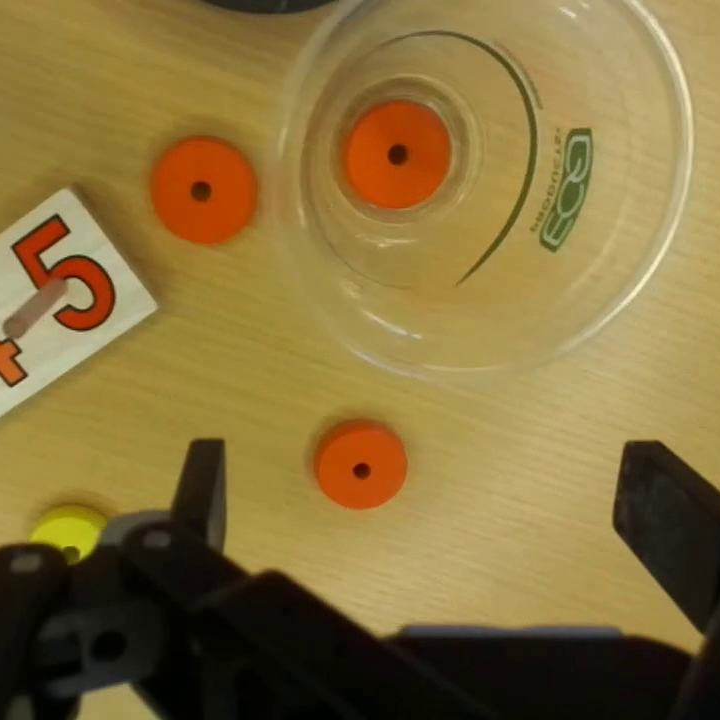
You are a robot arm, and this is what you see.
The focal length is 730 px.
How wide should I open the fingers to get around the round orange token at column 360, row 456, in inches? From the image, the width of the round orange token at column 360, row 456 is estimated at 1.5 in.
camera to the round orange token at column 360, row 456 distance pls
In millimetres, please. Along the camera's viewing axis, the round orange token at column 360, row 456 is 295 mm out.
